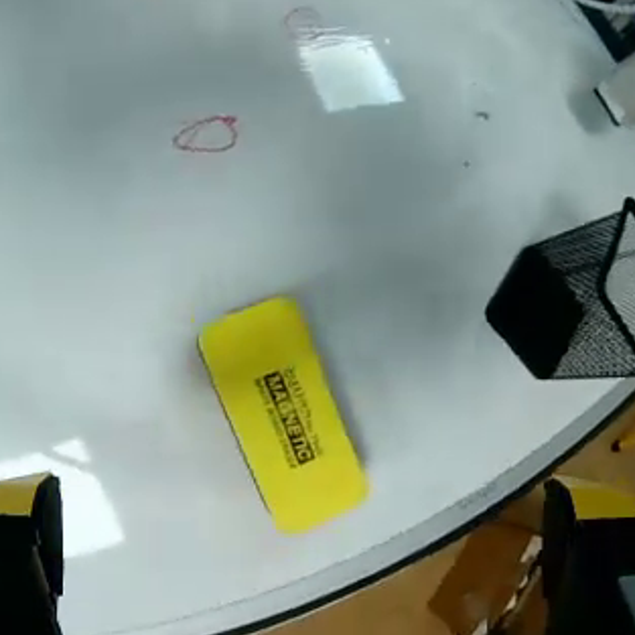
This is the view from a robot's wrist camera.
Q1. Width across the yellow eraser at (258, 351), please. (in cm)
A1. roughly 5 cm

